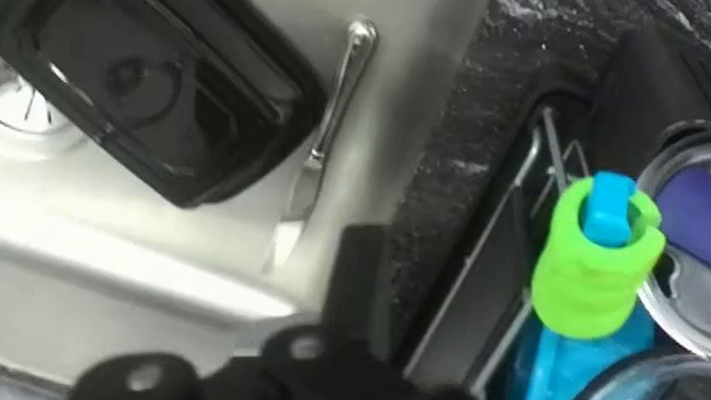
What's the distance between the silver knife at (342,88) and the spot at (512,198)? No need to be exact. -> Somewhere around 23 cm.
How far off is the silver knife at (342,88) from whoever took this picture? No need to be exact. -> The silver knife at (342,88) sits about 64 cm away.
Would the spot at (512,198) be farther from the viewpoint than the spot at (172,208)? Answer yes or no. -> No
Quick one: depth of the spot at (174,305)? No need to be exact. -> The spot at (174,305) sits about 74 cm away.
